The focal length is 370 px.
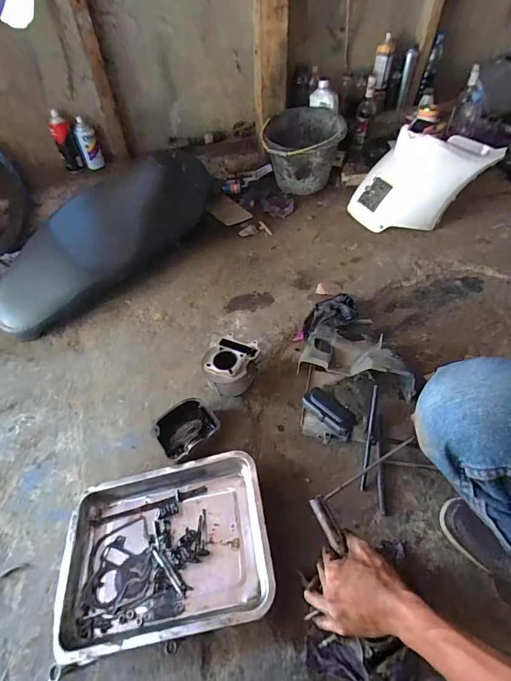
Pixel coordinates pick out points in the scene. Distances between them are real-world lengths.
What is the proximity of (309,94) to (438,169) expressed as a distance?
58.8 cm

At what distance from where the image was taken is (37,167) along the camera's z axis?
1.23m

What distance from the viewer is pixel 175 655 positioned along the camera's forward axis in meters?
0.56

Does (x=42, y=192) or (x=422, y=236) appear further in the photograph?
(x=42, y=192)

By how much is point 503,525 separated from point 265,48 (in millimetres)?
1309

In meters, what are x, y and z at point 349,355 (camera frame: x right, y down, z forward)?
(0.204, 0.033, 0.793)

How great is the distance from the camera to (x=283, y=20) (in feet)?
3.63

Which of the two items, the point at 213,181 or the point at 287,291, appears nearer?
the point at 287,291

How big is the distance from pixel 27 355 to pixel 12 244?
590mm

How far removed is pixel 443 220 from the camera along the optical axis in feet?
3.73

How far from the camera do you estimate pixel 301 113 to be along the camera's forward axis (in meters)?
1.28

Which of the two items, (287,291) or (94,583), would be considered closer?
(94,583)

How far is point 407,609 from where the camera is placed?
1.392 feet

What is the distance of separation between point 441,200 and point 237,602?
1124mm

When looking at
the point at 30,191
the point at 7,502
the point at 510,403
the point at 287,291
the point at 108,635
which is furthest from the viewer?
the point at 30,191

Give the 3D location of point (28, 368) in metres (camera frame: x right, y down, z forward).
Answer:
(-0.617, 0.075, 0.994)

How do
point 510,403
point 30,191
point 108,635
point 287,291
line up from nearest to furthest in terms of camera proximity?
point 510,403 < point 108,635 < point 287,291 < point 30,191

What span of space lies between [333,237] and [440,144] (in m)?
0.38

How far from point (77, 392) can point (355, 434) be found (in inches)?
26.41

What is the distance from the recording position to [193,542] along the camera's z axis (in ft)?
2.12

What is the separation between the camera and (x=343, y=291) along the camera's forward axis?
1.00 meters

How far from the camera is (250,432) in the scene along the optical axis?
2.534 ft

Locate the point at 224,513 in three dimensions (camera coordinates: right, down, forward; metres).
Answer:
(-0.056, 0.318, 0.673)
